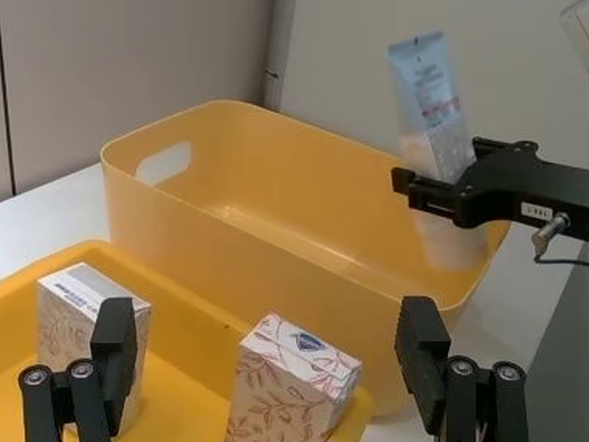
Prompt: If you stretched a string from pixel (515, 279) straight to pixel (53, 141), how long would it be? Answer in cm. Tell me briefly.
Response: A straight line from pixel (515, 279) to pixel (53, 141) would be 46.7 centimeters long.

Prompt: Which sits in front relative to the camera, pixel (462, 168) or pixel (53, 141)? Tell me briefly.
Response: In the depth comparison of pixel (462, 168) and pixel (53, 141), the closer one is pixel (462, 168).

Prompt: Pixel (368, 50) and pixel (31, 205): which of them is farther from the lens? Tell me briefly.
Response: Of pixel (368, 50) and pixel (31, 205), the camera is farther from pixel (368, 50).

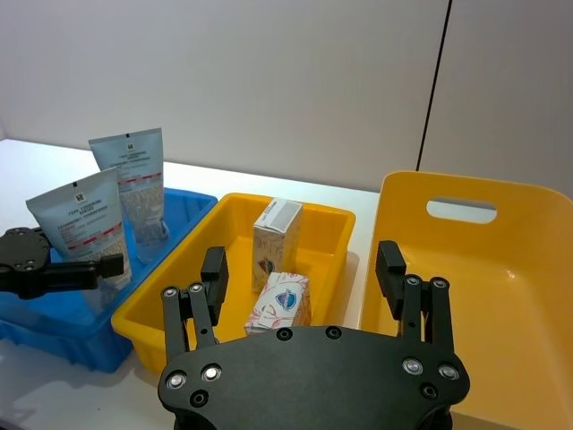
Prompt: If you stretched a string from pixel (87, 295) straight to pixel (108, 391), how long would it be? Answer in cm. Tell me briefly.
Response: A straight line from pixel (87, 295) to pixel (108, 391) would be 9.3 centimeters long.

Prompt: Which sits in front relative to the camera, pixel (84, 161) or pixel (401, 119)? Tell me briefly.
Response: In the depth comparison of pixel (84, 161) and pixel (401, 119), the closer one is pixel (401, 119).

Prompt: Pixel (467, 190) and pixel (306, 395): which of them is farther from the lens? Tell me briefly.
Response: Of pixel (467, 190) and pixel (306, 395), the camera is farther from pixel (467, 190).

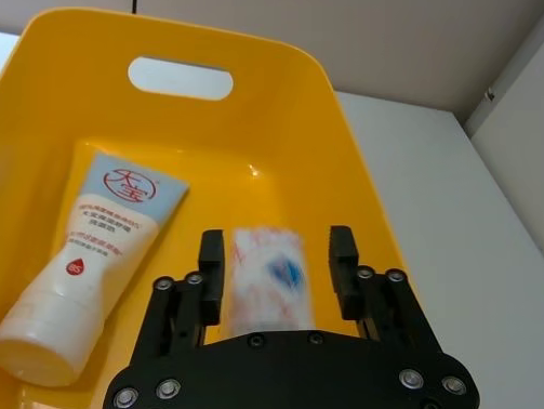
Prompt: If you stretched a string from pixel (529, 63) straight to pixel (174, 52), how long would it be? Answer in cm. Tell me briefly.
Response: A straight line from pixel (529, 63) to pixel (174, 52) would be 32.9 centimeters long.

Prompt: Which sits in front relative to the camera, pixel (24, 23) or pixel (163, 192)? Tell me briefly.
Response: In the depth comparison of pixel (24, 23) and pixel (163, 192), the closer one is pixel (163, 192).

Prompt: Pixel (204, 9) and pixel (491, 312): which of them is farther from the lens? Tell me briefly.
Response: Of pixel (204, 9) and pixel (491, 312), the camera is farther from pixel (204, 9).

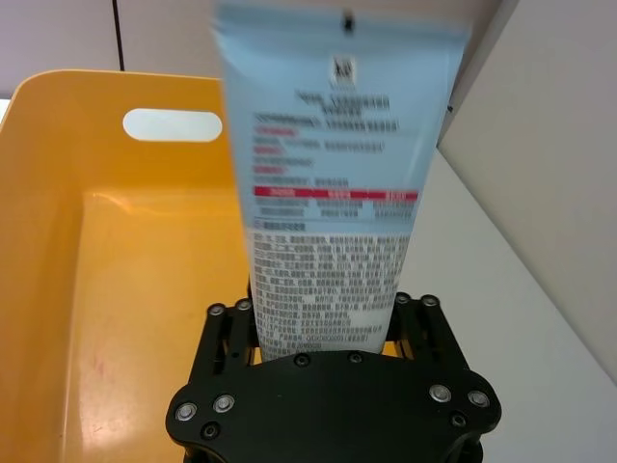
Prompt: If you stretched a string from pixel (402, 112) straight to pixel (595, 246), how long would it be? Answer in cm. Tell me briefly.
Response: A straight line from pixel (402, 112) to pixel (595, 246) would be 30.3 centimeters long.

Prompt: Which sits in front relative to the camera, pixel (595, 246) or pixel (252, 372)? Tell me briefly.
Response: In the depth comparison of pixel (595, 246) and pixel (252, 372), the closer one is pixel (252, 372).

Prompt: Pixel (71, 322) and pixel (442, 39): which of them is farther from the lens? Tell me briefly.
Response: Of pixel (71, 322) and pixel (442, 39), the camera is farther from pixel (71, 322).

